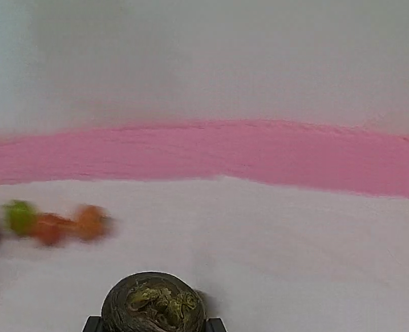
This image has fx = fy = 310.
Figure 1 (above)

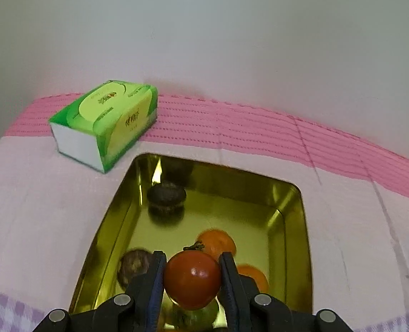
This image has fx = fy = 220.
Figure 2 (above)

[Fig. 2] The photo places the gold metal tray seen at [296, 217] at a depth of 21 centimeters.
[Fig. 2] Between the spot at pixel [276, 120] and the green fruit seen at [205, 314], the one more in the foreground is the green fruit seen at [205, 314].
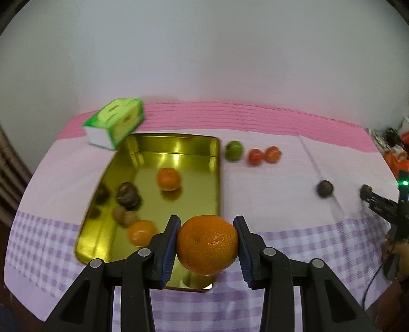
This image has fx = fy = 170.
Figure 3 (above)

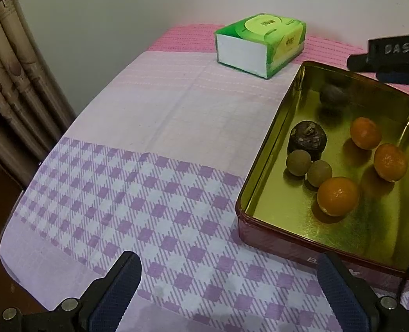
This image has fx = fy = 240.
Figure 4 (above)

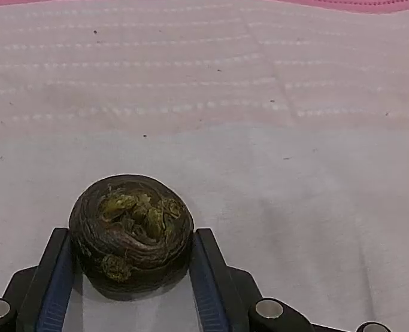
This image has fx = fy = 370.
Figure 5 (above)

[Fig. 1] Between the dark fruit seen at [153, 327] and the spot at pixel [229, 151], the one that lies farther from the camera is the spot at pixel [229, 151].
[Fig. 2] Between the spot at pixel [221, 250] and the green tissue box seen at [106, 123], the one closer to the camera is the spot at pixel [221, 250].
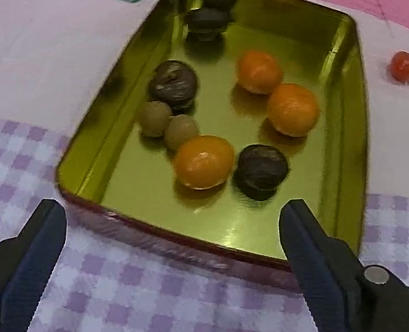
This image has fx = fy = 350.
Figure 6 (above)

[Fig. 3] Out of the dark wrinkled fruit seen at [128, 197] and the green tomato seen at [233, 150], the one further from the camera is the green tomato.
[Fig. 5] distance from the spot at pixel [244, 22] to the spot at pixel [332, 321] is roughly 18 centimeters
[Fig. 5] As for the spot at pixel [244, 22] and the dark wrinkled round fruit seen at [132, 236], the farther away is the spot at pixel [244, 22].
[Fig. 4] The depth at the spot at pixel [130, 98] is 35 centimeters.
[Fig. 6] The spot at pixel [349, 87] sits 28 centimeters from the camera.
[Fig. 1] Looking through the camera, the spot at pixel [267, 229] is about 27 centimeters away.
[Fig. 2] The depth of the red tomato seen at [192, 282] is 9 centimeters.
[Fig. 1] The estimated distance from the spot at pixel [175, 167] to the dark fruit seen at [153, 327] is 28 centimeters.
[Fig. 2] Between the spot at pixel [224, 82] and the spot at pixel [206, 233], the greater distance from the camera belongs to the spot at pixel [224, 82].
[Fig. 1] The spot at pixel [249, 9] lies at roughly 38 centimeters from the camera.
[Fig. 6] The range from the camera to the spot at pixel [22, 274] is 7 centimeters.
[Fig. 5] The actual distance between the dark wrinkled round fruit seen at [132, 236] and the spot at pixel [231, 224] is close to 4 centimeters.
